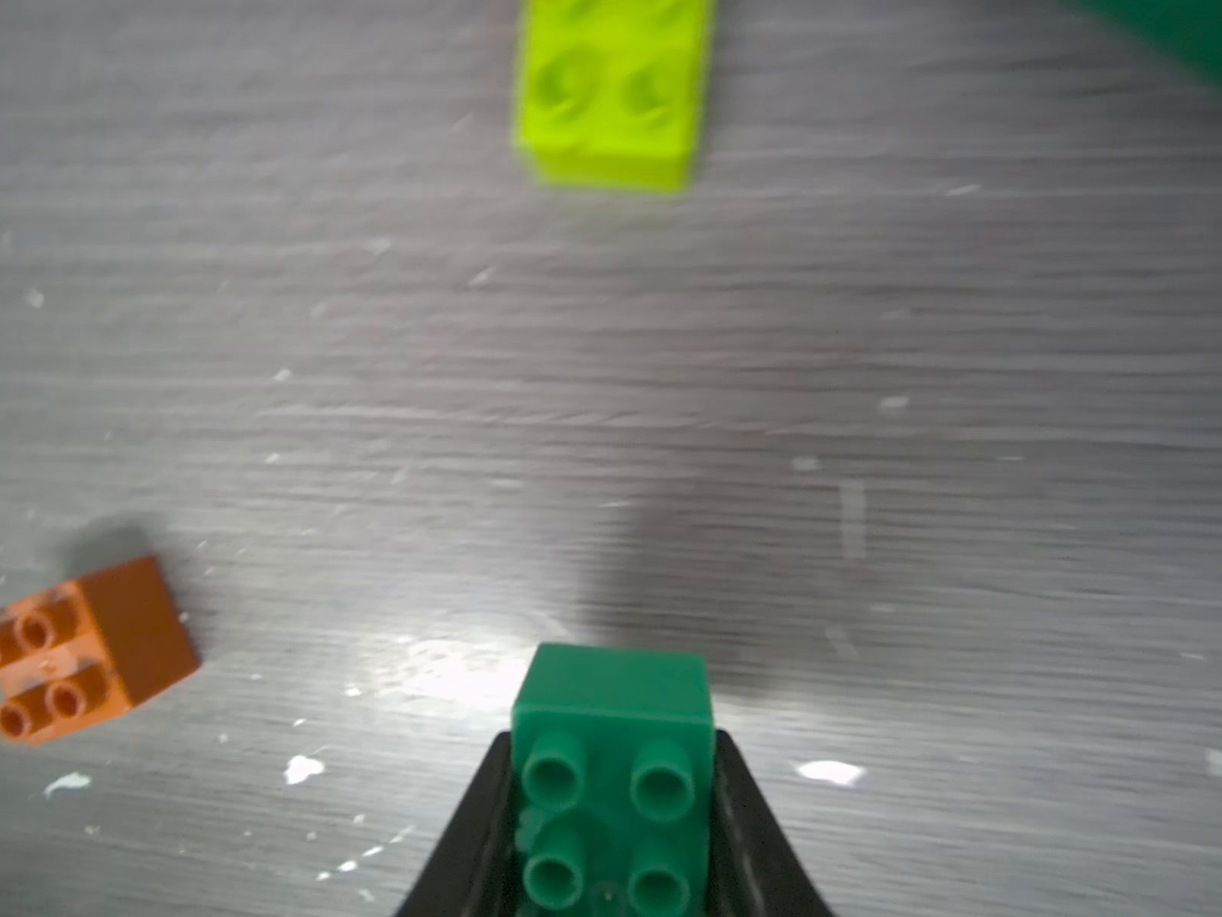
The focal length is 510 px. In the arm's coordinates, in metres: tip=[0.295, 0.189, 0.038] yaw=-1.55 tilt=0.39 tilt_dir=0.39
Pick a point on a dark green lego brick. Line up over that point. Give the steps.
Dark green lego brick: pixel (612, 691)
Where the gripper would land: (618, 755)
Gap right in the picture ≈ 0.001 m
Gap up in the picture ≈ 0.020 m
Picture right, in the arm's axes = (cos(yaw), sin(yaw)) = (cos(-1.55), sin(-1.55)) = (0.021, -1.000)
Picture up, in the arm's axes = (-sin(yaw), cos(yaw)) = (1.000, 0.021)
Move = gap right · picture right + gap up · picture up = 0.001 · (0.021, -1.000) + 0.020 · (1.000, 0.021) = (0.020, -0.001) m
Goal = tip + move = (0.295, 0.189) + (0.020, -0.001) = (0.315, 0.188) m
Length of the move = √(0.020² + (-0.001)²) = 0.02002 m
Lined up already (within 0.02 m)? 0.02002 ≥ 0.02, so no
